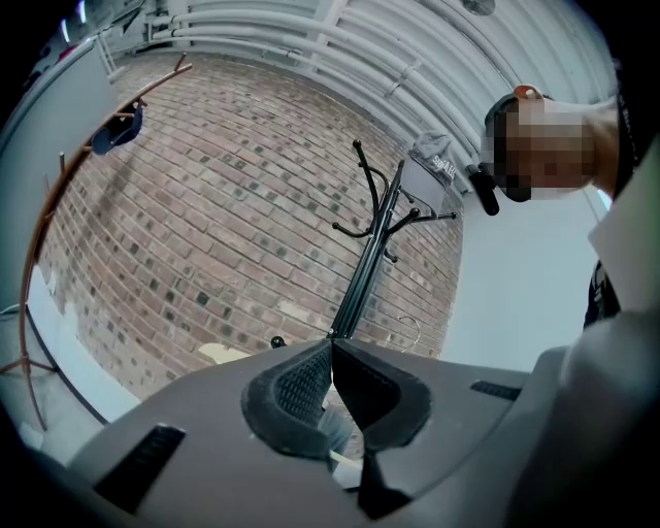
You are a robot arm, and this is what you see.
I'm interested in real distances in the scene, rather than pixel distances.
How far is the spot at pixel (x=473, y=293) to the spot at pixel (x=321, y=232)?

109.8 cm

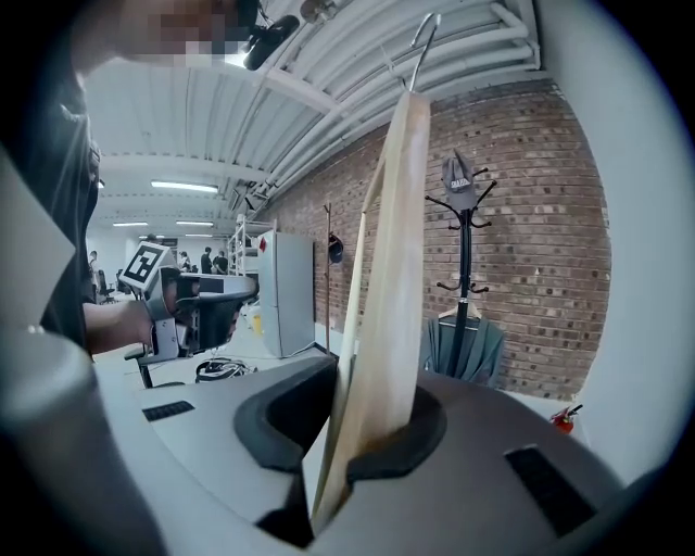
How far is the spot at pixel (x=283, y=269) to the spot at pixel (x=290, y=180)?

148.8 cm

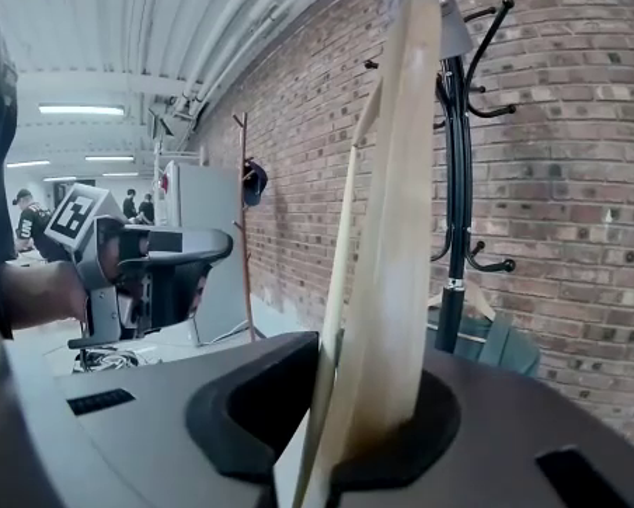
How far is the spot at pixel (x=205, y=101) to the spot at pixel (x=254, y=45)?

112.7 cm

